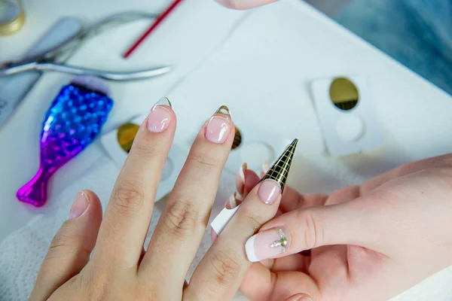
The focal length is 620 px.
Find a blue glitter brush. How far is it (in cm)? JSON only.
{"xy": [68, 131], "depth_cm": 35.7}
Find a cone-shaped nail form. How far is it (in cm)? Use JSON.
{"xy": [282, 166], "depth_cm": 29.4}
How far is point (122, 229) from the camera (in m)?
0.278
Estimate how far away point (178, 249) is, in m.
0.283
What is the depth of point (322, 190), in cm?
36.3
